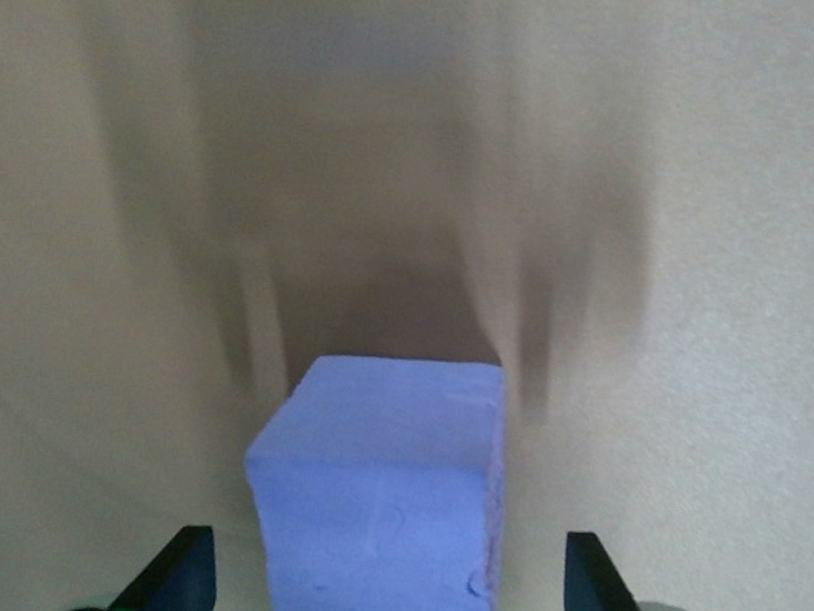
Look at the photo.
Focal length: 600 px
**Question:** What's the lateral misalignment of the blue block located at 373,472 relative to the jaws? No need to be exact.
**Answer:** left by 2 mm

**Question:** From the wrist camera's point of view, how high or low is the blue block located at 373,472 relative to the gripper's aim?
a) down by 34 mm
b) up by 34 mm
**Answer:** b

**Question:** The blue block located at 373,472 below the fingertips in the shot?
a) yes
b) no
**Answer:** b

